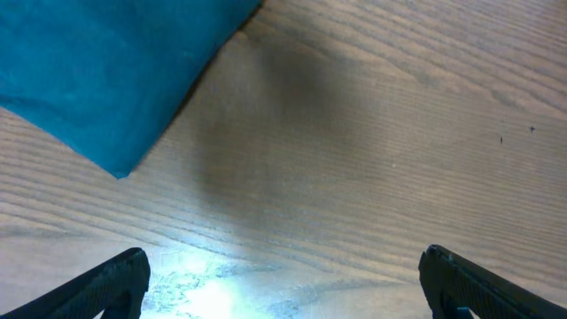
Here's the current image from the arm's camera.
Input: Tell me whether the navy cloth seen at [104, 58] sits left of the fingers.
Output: yes
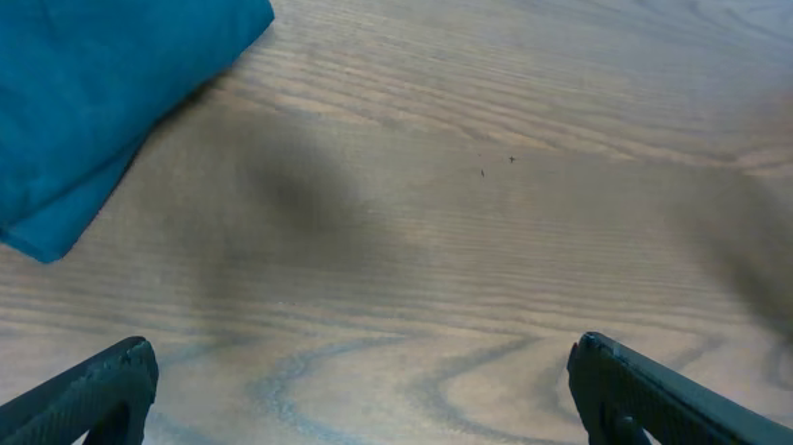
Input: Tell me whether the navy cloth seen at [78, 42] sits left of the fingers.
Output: yes
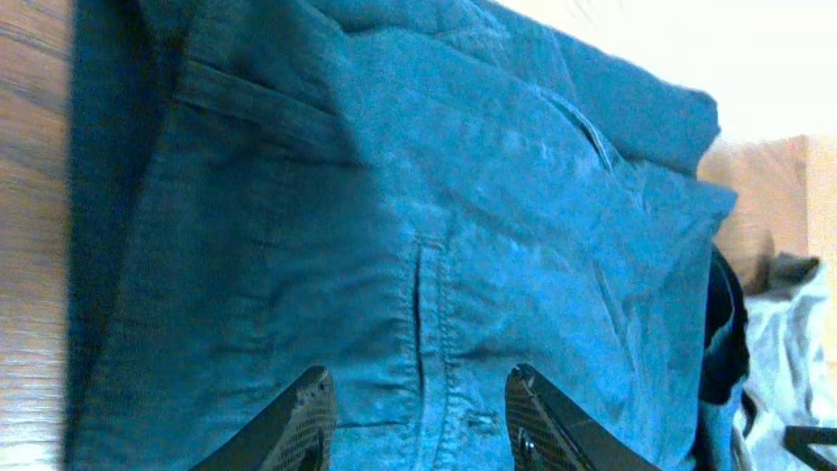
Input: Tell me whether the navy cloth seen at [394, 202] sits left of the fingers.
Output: yes
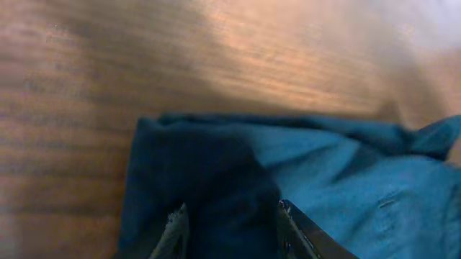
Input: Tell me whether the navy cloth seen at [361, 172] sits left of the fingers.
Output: no
